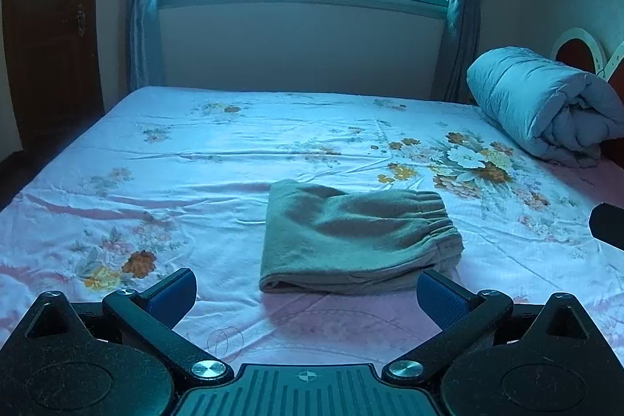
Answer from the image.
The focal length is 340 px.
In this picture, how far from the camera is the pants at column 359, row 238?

53.4 cm

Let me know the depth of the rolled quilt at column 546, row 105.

80.1 cm

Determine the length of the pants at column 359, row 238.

31.1 cm

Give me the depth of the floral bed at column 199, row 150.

85.3 cm

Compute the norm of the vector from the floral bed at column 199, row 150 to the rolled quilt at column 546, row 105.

101.1 cm

